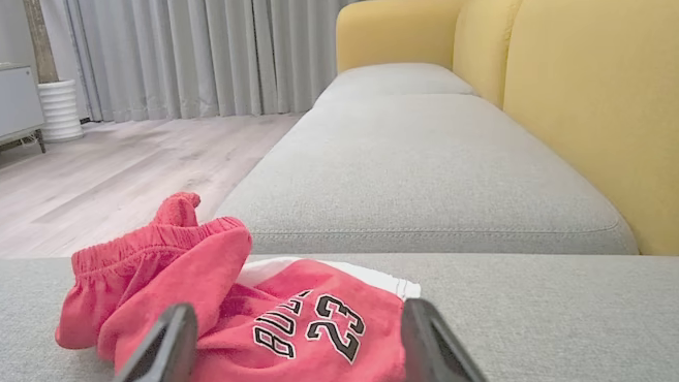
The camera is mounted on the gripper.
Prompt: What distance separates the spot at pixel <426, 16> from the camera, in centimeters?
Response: 271.0

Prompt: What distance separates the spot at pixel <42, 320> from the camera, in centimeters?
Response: 34.8

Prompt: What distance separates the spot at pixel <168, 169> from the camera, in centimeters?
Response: 235.1

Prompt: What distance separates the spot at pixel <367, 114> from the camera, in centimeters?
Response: 127.4

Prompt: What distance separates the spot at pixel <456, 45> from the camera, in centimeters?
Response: 256.3

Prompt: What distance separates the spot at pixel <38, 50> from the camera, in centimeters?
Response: 307.7

